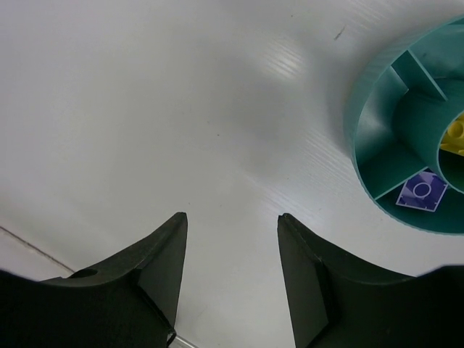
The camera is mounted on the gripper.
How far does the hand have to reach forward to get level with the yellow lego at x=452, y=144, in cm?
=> 5.9 cm
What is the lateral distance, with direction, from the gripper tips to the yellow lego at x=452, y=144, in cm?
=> right 14.9 cm
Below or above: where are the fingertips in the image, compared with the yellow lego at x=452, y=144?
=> below
